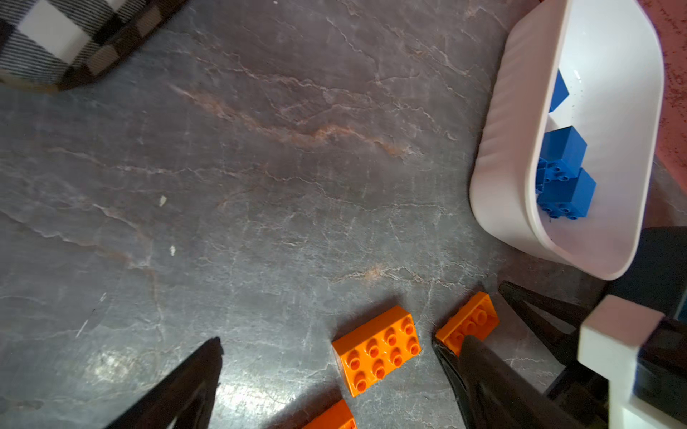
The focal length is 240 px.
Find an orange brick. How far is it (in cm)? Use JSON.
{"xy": [380, 346], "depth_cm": 18.1}
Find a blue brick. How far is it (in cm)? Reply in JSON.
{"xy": [566, 197], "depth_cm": 24.6}
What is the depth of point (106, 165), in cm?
13.9
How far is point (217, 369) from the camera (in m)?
0.092
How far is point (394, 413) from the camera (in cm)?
20.8
